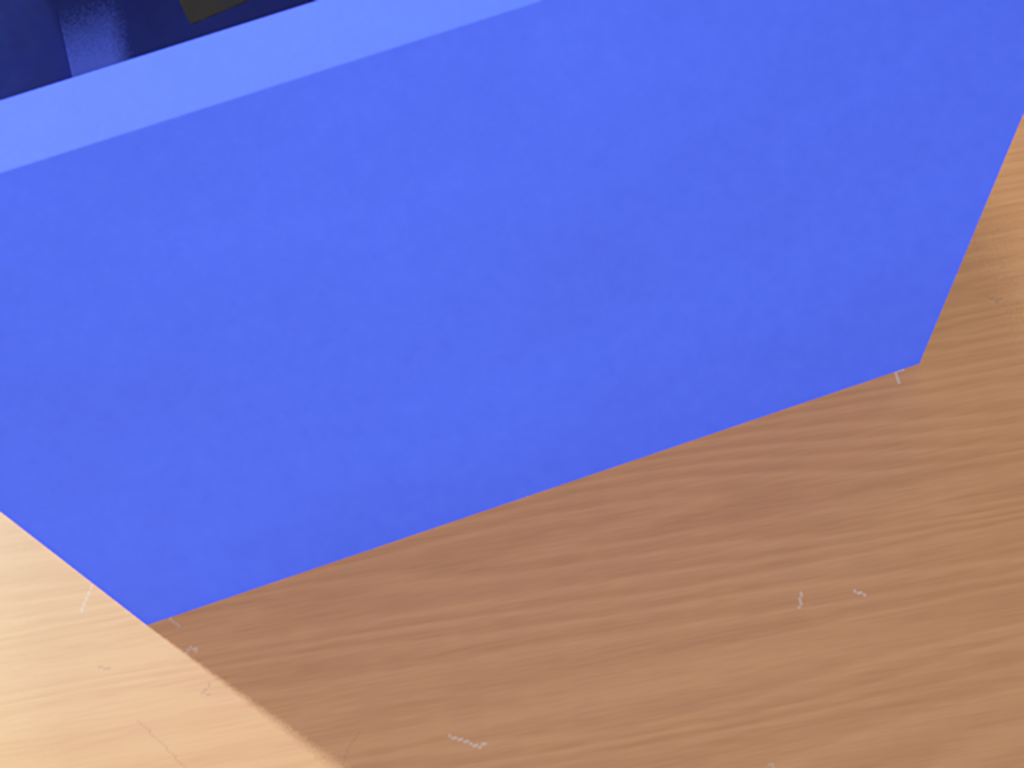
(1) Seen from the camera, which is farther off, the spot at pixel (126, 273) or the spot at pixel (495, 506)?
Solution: spot at pixel (495, 506)
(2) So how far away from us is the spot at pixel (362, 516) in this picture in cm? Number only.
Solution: 30.5
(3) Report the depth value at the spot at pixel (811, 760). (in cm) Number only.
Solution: 29.4
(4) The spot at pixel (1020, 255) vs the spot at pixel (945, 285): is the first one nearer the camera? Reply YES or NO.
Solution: NO
